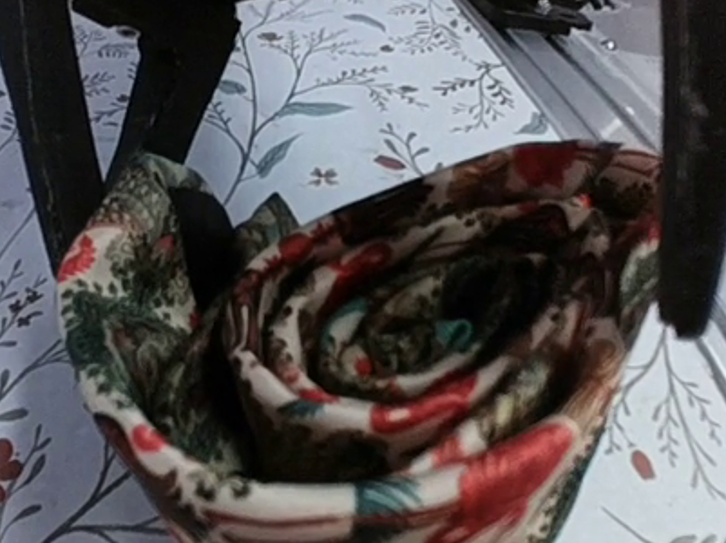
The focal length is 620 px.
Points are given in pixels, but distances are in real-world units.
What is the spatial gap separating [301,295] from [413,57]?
0.22 m

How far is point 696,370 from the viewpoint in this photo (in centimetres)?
15.6

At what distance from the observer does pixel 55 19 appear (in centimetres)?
9.5

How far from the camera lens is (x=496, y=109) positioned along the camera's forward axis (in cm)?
25.2

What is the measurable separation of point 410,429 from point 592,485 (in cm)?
8.2

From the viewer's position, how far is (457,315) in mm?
92

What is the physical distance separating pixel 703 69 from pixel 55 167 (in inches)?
3.84

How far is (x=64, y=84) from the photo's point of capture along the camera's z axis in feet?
0.32

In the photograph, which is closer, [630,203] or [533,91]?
[630,203]

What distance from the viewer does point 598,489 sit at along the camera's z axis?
0.413 ft

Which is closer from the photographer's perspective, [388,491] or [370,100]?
[388,491]

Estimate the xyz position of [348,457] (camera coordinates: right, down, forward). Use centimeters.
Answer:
(-0.2, 2.1, 6.9)

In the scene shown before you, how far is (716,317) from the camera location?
0.565 ft

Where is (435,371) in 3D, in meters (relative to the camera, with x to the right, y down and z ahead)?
(0.010, 0.014, 0.086)

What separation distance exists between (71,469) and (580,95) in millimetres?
264

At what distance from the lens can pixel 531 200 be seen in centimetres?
9.2

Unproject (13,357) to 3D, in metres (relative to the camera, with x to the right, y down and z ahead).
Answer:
(-0.084, 0.021, 0.132)

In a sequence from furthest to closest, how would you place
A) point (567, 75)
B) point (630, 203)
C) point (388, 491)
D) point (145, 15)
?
point (567, 75), point (145, 15), point (630, 203), point (388, 491)

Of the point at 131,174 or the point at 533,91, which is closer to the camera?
the point at 131,174

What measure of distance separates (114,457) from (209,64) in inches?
3.57

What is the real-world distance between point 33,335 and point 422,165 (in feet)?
0.45

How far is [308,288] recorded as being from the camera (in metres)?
0.09

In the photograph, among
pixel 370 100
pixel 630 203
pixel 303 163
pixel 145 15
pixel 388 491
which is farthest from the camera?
pixel 370 100
